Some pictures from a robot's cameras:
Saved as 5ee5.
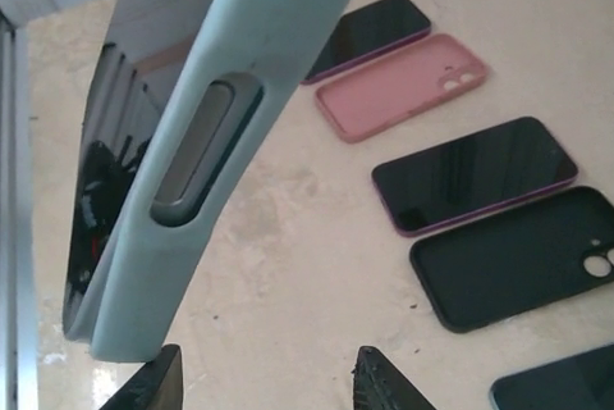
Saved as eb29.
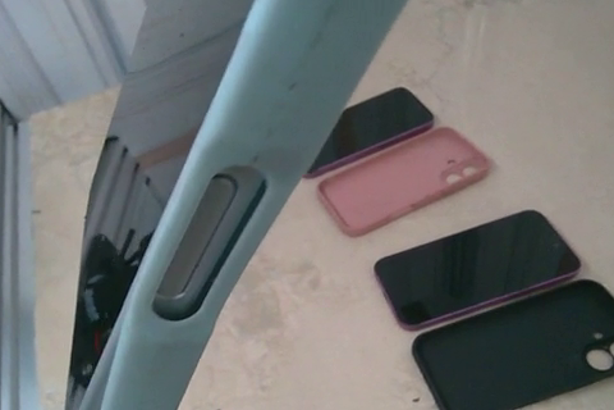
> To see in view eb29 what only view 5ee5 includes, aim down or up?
Down.
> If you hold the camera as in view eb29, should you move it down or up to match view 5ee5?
Down.
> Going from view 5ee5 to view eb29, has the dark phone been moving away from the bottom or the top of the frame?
The top.
